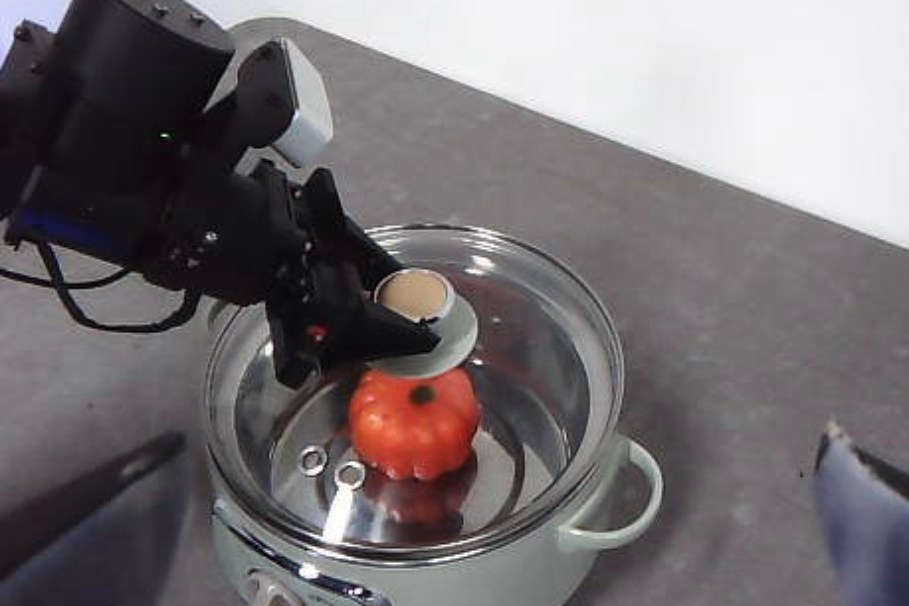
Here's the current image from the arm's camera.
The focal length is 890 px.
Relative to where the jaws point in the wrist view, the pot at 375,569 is 21.5 centimeters down.
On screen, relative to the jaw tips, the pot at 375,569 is lower.
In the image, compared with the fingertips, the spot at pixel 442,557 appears lower.
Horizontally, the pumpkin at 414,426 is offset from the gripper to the left.
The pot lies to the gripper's left.
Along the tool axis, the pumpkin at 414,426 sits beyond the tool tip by 35.5 centimeters.
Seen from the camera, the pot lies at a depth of 43.6 centimeters.
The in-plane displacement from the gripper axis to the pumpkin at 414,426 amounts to 5.5 centimeters left and 20.3 centimeters down.
